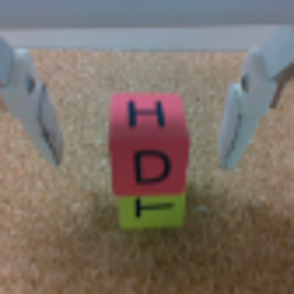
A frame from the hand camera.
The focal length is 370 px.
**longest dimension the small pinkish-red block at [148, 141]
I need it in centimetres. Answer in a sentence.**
The physical length of the small pinkish-red block at [148, 141] comes to roughly 4.6 centimetres.

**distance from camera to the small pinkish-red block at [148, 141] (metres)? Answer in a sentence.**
The distance between the lens and the small pinkish-red block at [148, 141] is 0.154 metres.

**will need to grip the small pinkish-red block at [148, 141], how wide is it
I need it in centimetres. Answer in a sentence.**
Measured across, the small pinkish-red block at [148, 141] comes to 3.2 centimetres.

